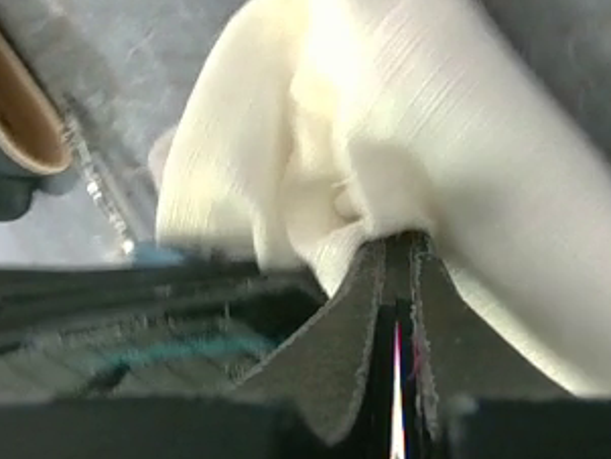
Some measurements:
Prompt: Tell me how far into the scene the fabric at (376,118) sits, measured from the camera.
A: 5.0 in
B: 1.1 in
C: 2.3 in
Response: A

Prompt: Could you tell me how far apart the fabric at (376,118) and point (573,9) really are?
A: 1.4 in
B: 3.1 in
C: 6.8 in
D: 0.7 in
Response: A

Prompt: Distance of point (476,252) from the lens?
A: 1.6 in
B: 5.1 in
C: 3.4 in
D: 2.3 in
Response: B

